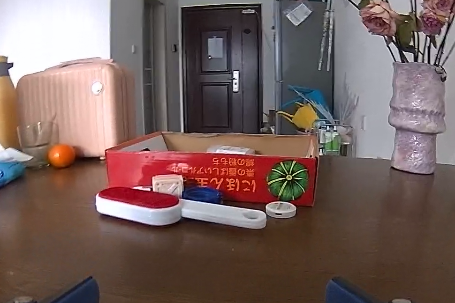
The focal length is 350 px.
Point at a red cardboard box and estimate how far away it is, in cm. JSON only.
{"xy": [213, 178], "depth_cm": 50.6}
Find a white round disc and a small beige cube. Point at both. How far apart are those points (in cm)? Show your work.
White round disc: at (281, 209), depth ≈ 45.1 cm
Small beige cube: at (168, 183), depth ≈ 48.4 cm
Difference in the image plane ≈ 15.5 cm
Depth difference = 48.4 − 45.1 = 3.3 cm
Distance = √(difference in the image plane² + depth difference²) = √(15.5² + 3.3²) = 15.8 cm
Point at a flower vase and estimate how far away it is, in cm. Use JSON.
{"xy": [417, 117], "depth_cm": 63.5}
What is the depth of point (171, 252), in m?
0.360
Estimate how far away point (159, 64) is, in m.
4.248
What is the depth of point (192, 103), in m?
5.063
